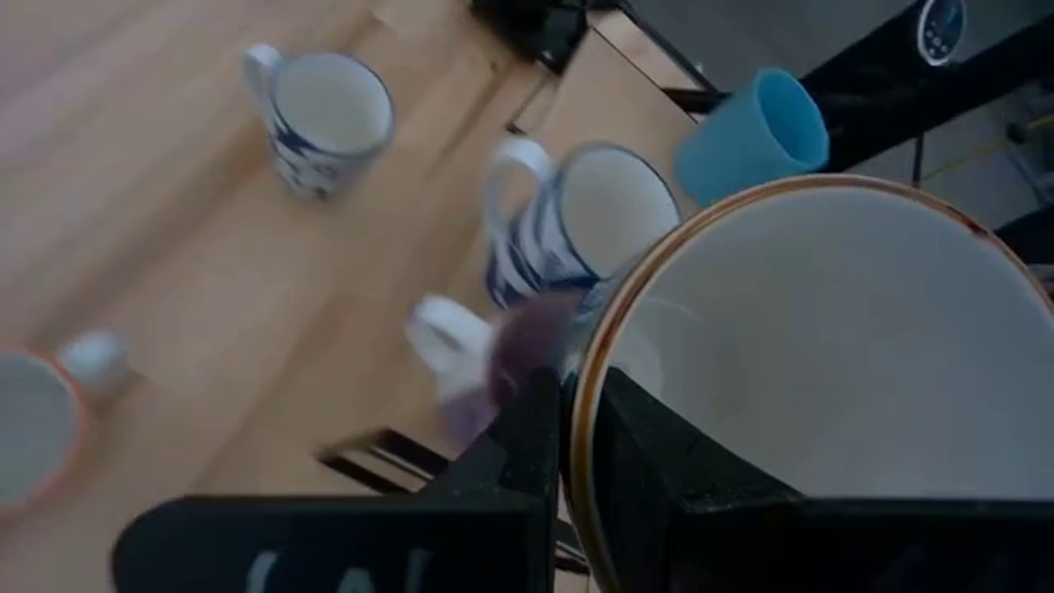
> Would the coffee mug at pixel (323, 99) have to move rightward in the picture to reach its centre?
yes
> Someone says the coffee mug is nearer to the camera than the white handle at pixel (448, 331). Are they right?
no
> Taking x to grow rightward, would the offset dx = x_centre - x_object for the coffee mug be positive or negative?
positive
> Would the coffee mug need a longer hook than the white handle to pull it in to the camera?
yes
